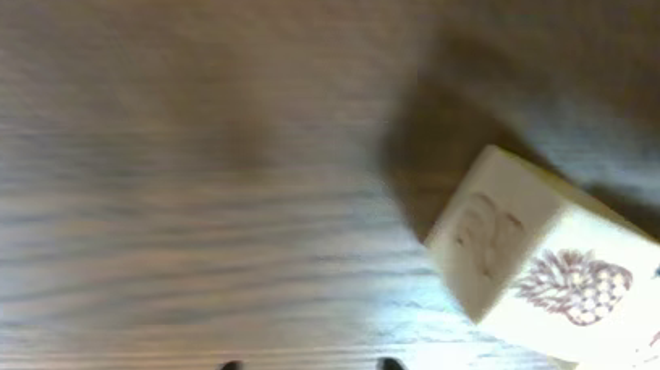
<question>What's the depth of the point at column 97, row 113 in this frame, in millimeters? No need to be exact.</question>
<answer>By my estimate, the point at column 97, row 113 is 102mm from the camera.</answer>
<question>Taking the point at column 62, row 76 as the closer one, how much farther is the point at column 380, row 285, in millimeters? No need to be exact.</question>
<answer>Behind the point at column 62, row 76, at a greater camera distance, sits the point at column 380, row 285, by 33mm.</answer>
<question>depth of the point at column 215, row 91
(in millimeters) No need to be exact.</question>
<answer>The point at column 215, row 91 appears at a camera distance of 104mm.</answer>
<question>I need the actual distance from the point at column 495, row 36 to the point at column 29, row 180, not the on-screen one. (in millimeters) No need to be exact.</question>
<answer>In the real scene, the point at column 495, row 36 and the point at column 29, row 180 are separated by 100mm, point to point.</answer>
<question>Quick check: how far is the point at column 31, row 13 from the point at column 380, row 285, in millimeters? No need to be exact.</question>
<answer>The distance separating the point at column 31, row 13 and the point at column 380, row 285 is roughly 95mm.</answer>
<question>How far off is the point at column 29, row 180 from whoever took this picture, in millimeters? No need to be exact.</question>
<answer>The z-distance from the camera to the point at column 29, row 180 is 104mm.</answer>
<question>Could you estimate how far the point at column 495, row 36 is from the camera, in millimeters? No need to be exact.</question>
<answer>Along the camera's viewing axis, the point at column 495, row 36 is 111mm out.</answer>
